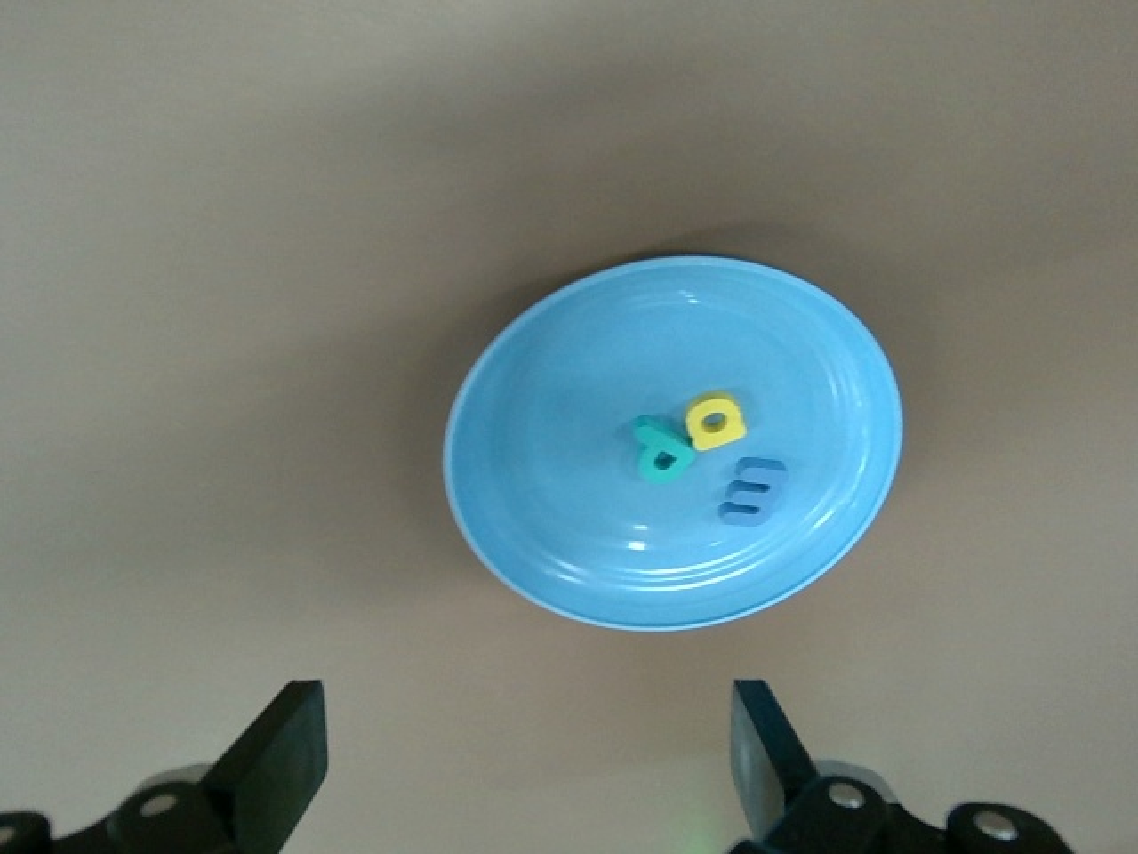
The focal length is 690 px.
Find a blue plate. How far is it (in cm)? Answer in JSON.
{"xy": [607, 547], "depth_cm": 34.2}
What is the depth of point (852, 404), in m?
0.299
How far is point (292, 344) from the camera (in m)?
0.289
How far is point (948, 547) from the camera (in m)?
0.357
